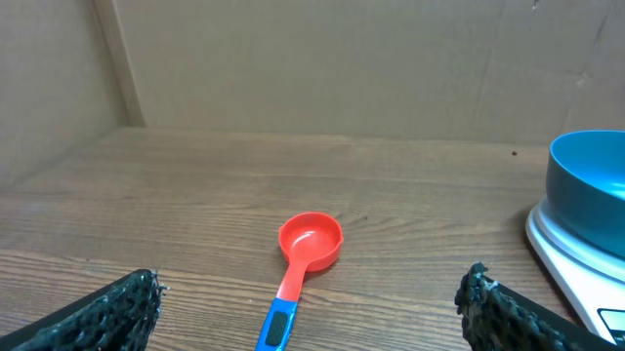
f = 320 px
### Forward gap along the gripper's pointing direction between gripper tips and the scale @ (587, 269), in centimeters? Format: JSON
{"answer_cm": 14.4}

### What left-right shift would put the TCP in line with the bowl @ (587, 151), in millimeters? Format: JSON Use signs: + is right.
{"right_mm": 304}

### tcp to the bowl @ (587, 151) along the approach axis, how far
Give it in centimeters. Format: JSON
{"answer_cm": 25.6}

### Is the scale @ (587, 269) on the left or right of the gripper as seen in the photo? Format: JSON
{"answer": "right"}

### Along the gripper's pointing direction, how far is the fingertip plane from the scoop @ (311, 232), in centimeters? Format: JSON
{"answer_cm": 21.5}

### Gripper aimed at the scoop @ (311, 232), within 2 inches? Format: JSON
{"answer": false}

